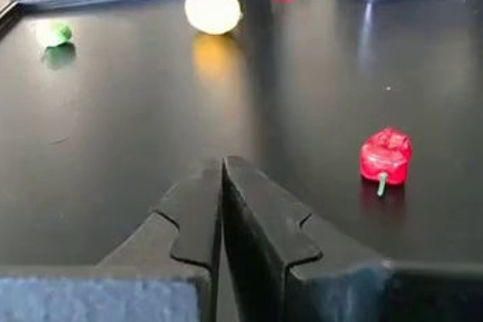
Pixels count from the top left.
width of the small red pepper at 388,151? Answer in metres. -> 0.033
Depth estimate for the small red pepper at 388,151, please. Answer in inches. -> 10.4
